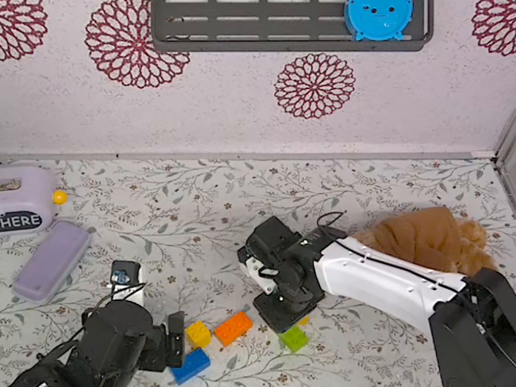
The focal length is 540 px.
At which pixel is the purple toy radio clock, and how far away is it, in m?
(10, 200), 1.040 m
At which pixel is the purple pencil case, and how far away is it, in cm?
(45, 270), 101.1 cm
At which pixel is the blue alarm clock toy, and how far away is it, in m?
(378, 1), 0.904 m
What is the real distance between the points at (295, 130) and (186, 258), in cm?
40.3
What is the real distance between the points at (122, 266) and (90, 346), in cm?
13.3
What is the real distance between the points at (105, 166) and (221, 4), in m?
0.460
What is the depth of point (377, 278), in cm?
60.3
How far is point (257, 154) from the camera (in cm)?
126.9
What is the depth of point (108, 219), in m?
1.129
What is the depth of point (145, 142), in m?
1.260
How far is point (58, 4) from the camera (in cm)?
99.6
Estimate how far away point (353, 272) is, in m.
0.630
